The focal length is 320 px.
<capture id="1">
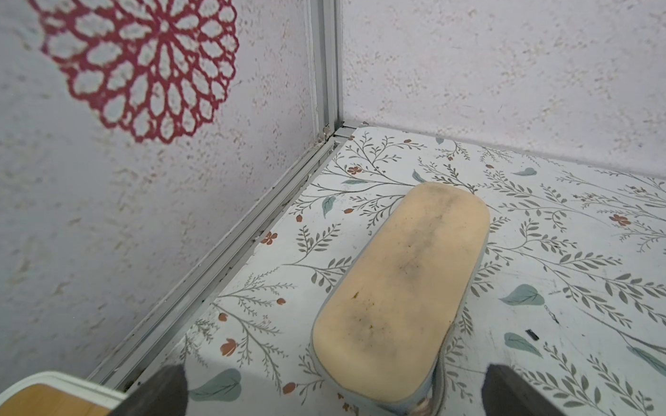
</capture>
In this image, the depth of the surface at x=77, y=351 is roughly 25.1 centimeters.
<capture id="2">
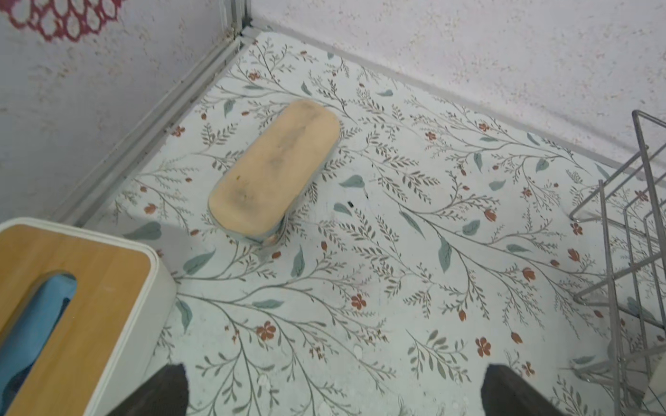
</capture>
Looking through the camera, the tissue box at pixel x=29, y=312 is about 23.0 centimeters away.
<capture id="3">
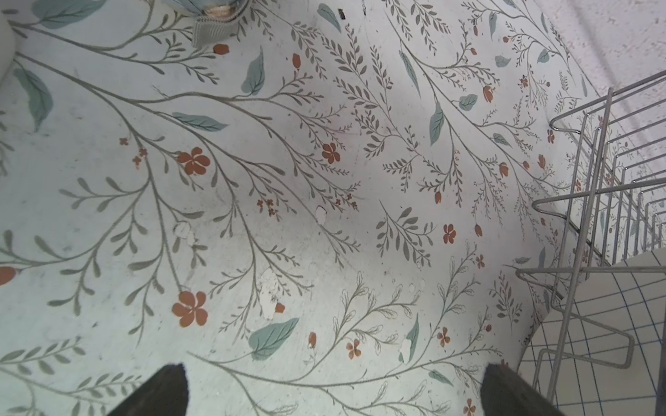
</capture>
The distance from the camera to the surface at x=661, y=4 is 38.7 centimeters.
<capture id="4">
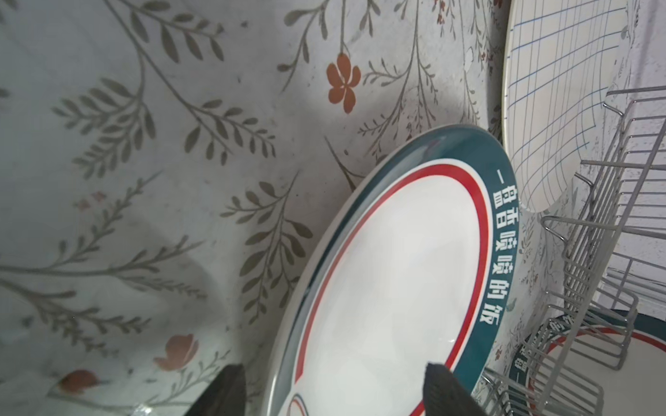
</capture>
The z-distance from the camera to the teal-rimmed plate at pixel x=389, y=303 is 16.5 centimeters.
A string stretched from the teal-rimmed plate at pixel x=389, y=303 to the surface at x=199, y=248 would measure 10.2 centimeters.
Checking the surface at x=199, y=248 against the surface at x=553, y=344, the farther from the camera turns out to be the surface at x=553, y=344.
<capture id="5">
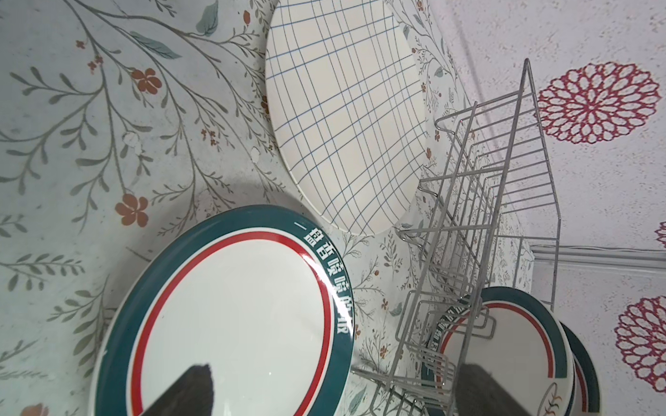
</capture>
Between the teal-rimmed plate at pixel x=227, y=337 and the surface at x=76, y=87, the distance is 17.0 centimeters.
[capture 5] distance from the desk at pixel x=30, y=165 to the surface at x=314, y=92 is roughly 20.4 centimeters
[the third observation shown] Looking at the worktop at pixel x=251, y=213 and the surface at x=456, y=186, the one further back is the surface at x=456, y=186.
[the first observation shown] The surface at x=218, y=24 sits 29.8 centimeters from the camera.
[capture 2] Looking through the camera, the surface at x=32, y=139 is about 30.9 centimeters away.
